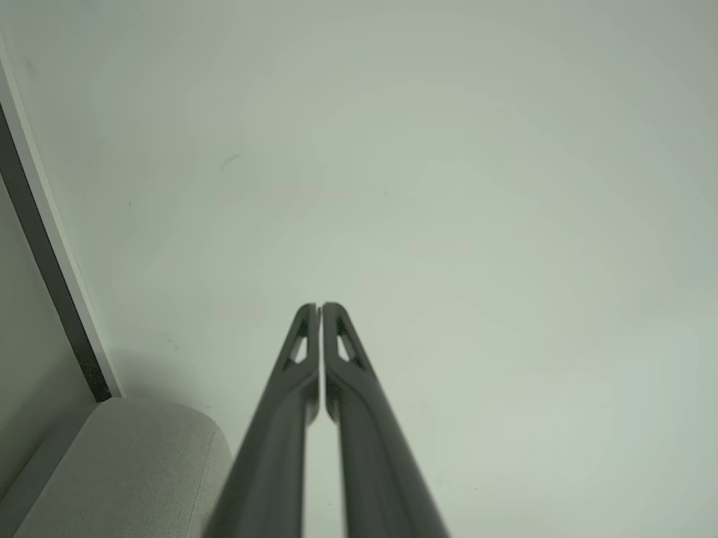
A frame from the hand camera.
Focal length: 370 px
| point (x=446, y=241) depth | 26 inches |
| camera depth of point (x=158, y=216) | 22 inches |
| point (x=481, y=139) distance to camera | 23 inches |
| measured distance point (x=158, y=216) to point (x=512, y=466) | 41 inches |
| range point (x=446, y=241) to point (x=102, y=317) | 26 inches |
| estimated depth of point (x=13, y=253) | 21 inches |
